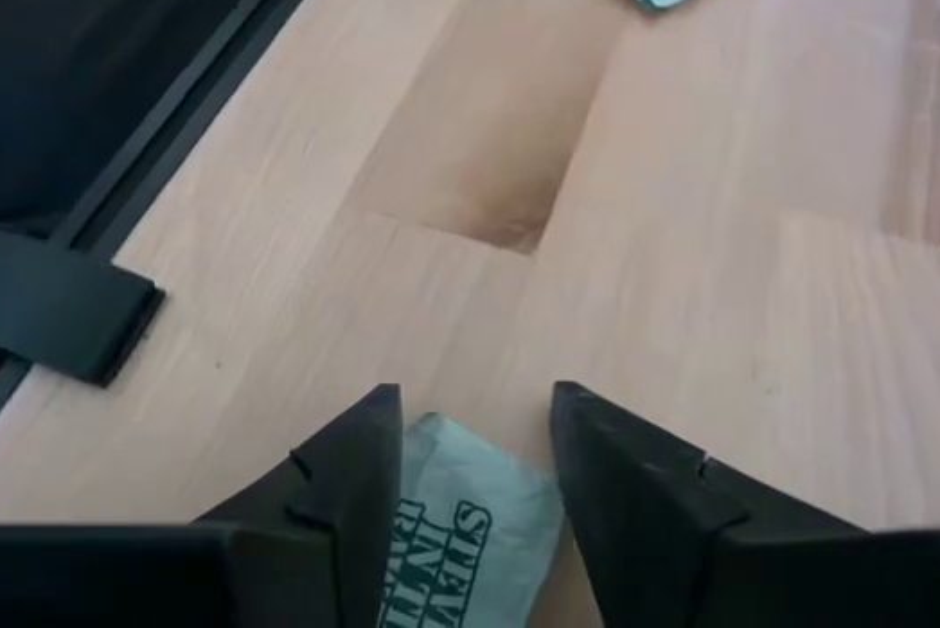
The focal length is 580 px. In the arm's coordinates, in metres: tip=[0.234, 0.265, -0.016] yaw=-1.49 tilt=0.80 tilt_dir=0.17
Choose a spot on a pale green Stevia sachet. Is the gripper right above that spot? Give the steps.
Pale green Stevia sachet: at (461, 520)
Going straight down, the gripper lands at: (474, 404)
Gap right in the image: about -0.003 m
Gap up in the image: about -0.022 m
Image right, in the arm's axes = (cos(yaw), sin(yaw)) = (cos(-1.49), sin(-1.49)) = (0.081, -0.997)
Image up, in the arm's axes = (-sin(yaw), cos(yaw)) = (0.997, 0.081)
Move = gap right * image right + gap up * image up = -0.003 * (0.081, -0.997) + (-0.022) * (0.997, 0.081) = (-0.022, 0.001) m
Goal = tip + move = (0.234, 0.265) + (-0.022, 0.001) = (0.212, 0.266) m
Distance to move = sqrt((-0.022)^2 + 0.001^2) = 0.022 m
Lined up (within 0.02 m)? 0.022 >= 0.02, so no
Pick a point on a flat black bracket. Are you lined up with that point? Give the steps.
Flat black bracket: at (29, 305)
Going straight down, the gripper lands at: (474, 404)
Gap right in the image: about -0.089 m
Gap up in the image: about 0.019 m
Image right, in the arm's axes = (cos(yaw), sin(yaw)) = (cos(-1.49), sin(-1.49)) = (0.081, -0.997)
Image up, in the arm's axes = (-sin(yaw), cos(yaw)) = (0.997, 0.081)
Move = gap right * image right + gap up * image up = -0.089 * (0.081, -0.997) + 0.019 * (0.997, 0.081) = (0.012, 0.090) m
Goal = tip + move = (0.234, 0.265) + (0.012, 0.090) = (0.246, 0.355) m
Distance to move = sqrt(0.012^2 + 0.090^2) = 0.091 m
Lined up (within 0.02 m)? 0.091 >= 0.02, so no
